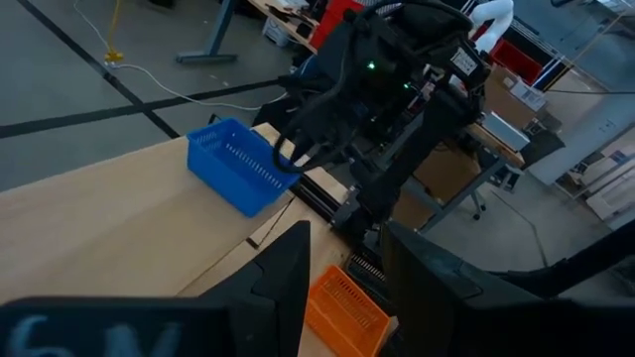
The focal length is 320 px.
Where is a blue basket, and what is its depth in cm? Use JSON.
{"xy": [230, 153], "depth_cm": 54.2}
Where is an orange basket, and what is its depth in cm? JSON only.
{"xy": [344, 317], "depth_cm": 62.5}
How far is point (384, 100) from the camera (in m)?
0.384
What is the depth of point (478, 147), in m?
2.426
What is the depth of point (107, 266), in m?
0.323
